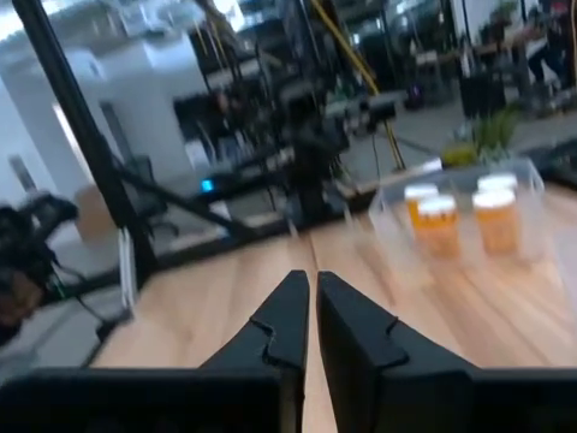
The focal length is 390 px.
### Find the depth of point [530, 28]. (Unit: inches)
150.2 inches

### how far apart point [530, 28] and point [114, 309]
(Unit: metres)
4.571 metres

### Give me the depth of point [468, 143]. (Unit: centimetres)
68.0 centimetres

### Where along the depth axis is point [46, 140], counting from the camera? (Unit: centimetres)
406.4 centimetres

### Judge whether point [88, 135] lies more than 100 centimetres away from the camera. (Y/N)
N

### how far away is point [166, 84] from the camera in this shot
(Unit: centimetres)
411.5 centimetres

